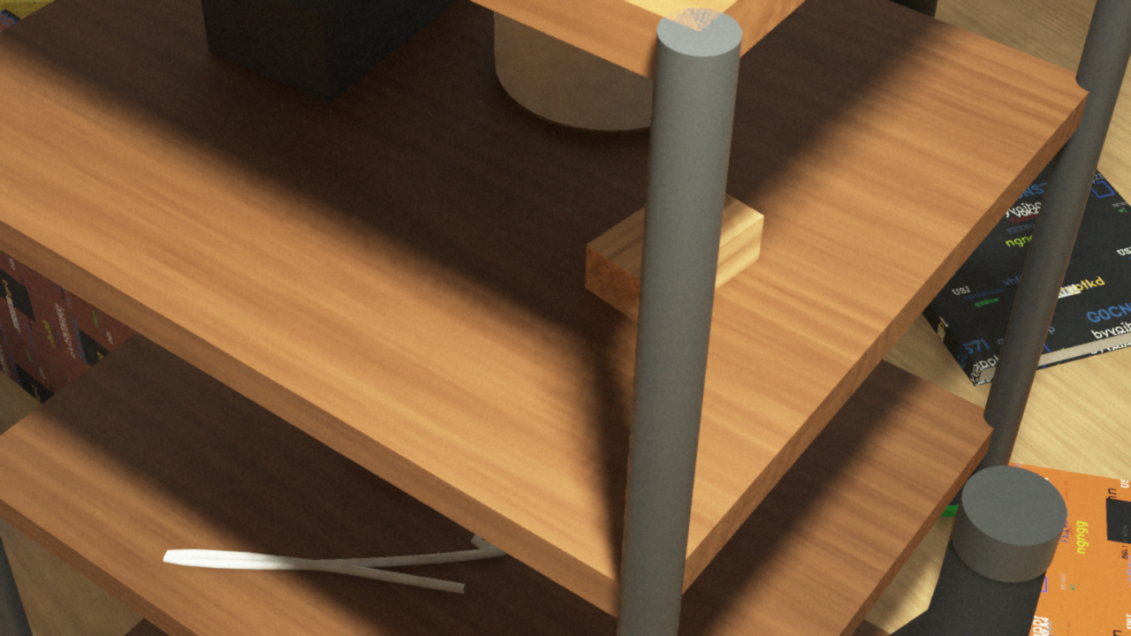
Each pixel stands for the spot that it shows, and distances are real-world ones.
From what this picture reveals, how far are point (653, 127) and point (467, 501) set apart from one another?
0.157 meters

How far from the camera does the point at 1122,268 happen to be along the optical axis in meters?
1.004

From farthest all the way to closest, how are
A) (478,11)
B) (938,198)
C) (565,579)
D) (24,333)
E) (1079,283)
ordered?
(1079,283), (24,333), (478,11), (938,198), (565,579)

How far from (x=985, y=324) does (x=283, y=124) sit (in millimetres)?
535

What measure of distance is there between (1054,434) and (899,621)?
6.32 inches

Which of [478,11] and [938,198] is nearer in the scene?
[938,198]

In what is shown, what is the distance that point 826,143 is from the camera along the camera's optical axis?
1.796 ft

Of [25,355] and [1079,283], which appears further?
[1079,283]

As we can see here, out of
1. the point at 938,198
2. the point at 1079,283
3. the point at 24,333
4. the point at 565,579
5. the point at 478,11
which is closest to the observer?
the point at 565,579

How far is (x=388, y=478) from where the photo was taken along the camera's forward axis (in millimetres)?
460

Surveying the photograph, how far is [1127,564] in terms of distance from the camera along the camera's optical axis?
838mm

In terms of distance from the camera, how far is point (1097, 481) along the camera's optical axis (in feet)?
2.876

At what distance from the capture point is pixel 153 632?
2.639 ft

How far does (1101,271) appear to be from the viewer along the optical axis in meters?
1.001

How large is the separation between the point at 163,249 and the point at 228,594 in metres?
0.165

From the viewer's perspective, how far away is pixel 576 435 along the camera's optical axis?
0.455m

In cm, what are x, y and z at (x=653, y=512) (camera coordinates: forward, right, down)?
(38.2, 2.0, 4.3)

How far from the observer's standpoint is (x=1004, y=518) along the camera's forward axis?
0.492 m

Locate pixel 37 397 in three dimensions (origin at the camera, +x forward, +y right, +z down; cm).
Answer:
(92.7, -28.4, 4.3)

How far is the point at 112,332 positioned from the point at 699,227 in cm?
53.8

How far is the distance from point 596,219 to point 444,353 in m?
0.072

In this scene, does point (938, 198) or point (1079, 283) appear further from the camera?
point (1079, 283)

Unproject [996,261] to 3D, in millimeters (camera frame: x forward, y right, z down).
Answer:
(1006, 252, -33)
